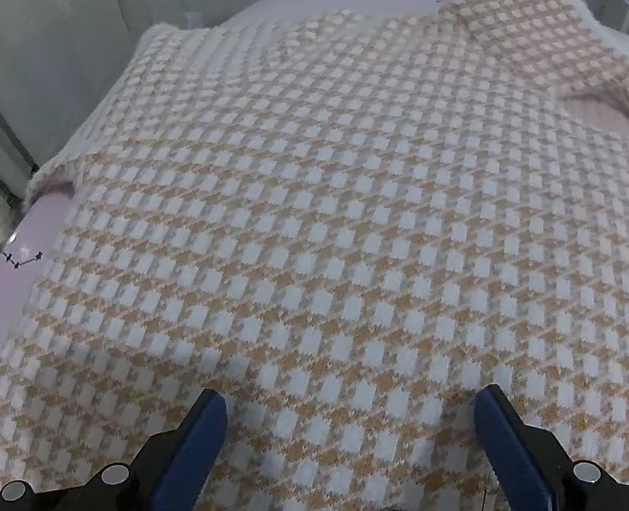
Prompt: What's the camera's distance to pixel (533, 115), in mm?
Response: Depth: 179 mm.

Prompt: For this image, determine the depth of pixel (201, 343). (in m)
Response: Maybe 0.124 m.

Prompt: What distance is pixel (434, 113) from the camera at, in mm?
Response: The depth is 180 mm.

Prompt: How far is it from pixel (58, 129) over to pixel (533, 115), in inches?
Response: 55.9 in

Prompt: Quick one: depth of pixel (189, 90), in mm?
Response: Depth: 202 mm.

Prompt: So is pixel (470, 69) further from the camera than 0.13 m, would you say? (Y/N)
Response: Y.

